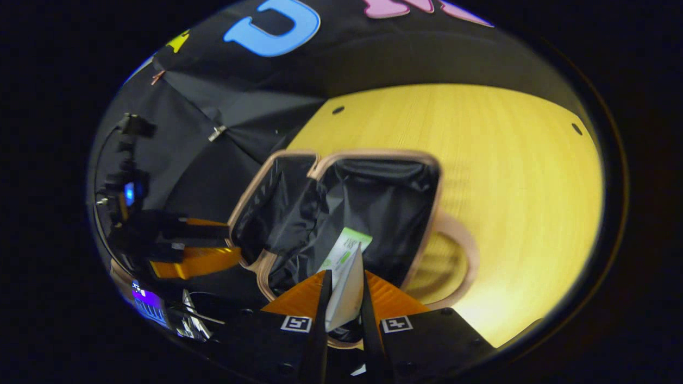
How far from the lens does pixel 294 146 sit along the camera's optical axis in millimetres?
600

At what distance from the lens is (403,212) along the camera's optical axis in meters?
0.244

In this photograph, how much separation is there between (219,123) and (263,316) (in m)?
0.848

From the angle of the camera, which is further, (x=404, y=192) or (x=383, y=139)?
(x=383, y=139)

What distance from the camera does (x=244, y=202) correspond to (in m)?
0.420

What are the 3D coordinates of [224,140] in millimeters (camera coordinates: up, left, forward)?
(274, 541, 646)

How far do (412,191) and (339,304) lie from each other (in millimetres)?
218

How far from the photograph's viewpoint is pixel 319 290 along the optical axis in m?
0.101

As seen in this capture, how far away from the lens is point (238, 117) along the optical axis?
0.609 meters

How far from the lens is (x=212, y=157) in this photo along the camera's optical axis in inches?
25.57

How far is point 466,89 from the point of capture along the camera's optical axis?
31.5 centimetres

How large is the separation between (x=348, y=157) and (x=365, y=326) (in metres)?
0.309

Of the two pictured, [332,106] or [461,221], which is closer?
[461,221]

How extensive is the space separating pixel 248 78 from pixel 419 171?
727 millimetres

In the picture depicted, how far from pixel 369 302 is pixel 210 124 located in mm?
879

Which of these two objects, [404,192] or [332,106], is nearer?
[404,192]

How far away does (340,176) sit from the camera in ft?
1.182

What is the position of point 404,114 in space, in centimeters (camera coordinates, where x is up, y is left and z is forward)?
(22.5, -16.1, 38.7)

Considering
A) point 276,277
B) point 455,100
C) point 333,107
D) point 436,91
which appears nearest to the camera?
point 276,277

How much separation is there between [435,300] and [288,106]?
0.845 meters

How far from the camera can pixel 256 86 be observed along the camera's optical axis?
0.536 metres

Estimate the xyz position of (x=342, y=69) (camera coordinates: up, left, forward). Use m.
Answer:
(0.447, -0.002, 0.427)

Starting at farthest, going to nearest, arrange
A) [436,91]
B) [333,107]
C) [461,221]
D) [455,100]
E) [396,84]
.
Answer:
[333,107] → [396,84] → [436,91] → [455,100] → [461,221]
